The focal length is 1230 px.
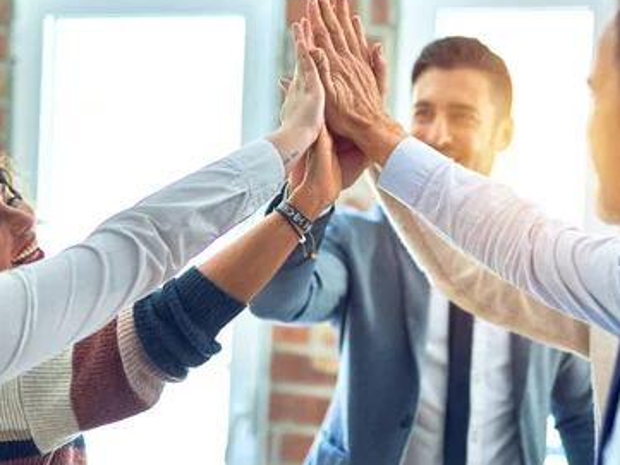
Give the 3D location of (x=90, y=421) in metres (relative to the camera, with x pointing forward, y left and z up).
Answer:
(1.49, 0.26, -0.23)

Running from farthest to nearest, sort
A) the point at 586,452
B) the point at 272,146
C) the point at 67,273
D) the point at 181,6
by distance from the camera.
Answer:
the point at 181,6, the point at 586,452, the point at 272,146, the point at 67,273

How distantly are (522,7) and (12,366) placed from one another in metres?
1.45

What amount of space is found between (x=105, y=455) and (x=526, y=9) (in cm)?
133

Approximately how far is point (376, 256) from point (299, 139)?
654 millimetres

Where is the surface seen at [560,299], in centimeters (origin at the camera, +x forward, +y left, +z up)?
(146, -30, -8)

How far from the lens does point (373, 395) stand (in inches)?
81.4

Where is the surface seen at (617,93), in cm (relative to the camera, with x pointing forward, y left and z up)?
(111, -28, 13)

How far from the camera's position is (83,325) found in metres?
1.22

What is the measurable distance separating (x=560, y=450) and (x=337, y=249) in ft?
2.37

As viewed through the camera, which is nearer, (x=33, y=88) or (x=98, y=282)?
(x=98, y=282)

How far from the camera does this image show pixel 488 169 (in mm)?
2221

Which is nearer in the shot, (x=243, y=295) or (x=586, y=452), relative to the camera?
(x=243, y=295)

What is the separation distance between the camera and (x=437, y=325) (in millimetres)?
2169

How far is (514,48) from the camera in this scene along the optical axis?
240 cm

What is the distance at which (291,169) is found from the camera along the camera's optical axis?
5.07 ft

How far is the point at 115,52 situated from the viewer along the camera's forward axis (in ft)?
8.99

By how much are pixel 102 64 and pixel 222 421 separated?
825 millimetres

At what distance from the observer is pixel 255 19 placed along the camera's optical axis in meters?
2.54

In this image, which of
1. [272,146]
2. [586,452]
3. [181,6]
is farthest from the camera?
[181,6]

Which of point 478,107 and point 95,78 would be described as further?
point 95,78

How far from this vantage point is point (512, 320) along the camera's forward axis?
1.74 meters

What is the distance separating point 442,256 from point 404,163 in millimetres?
211
